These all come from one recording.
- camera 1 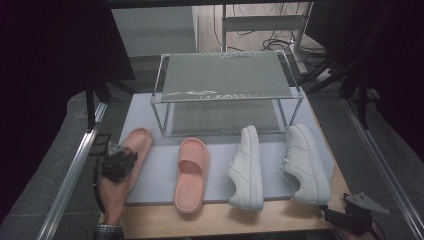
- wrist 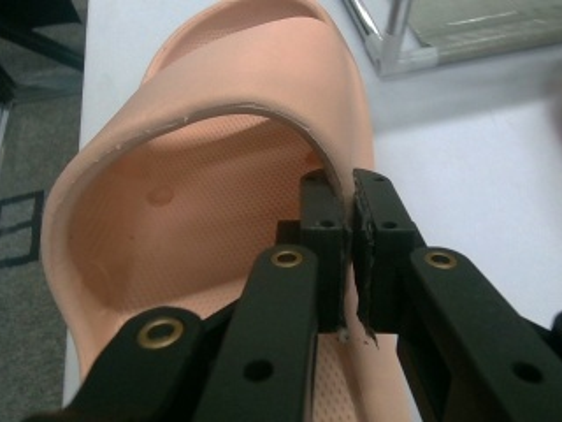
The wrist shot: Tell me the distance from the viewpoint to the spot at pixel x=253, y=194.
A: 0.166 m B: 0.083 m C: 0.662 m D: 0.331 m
A
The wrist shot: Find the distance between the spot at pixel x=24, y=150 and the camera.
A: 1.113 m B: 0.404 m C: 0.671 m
A
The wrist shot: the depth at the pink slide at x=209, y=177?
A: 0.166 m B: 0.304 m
A
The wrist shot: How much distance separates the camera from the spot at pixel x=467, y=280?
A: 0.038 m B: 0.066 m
B
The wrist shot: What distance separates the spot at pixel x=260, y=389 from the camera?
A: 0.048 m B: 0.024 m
A
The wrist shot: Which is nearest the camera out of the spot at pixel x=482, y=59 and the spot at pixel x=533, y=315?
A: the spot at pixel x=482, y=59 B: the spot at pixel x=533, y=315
B
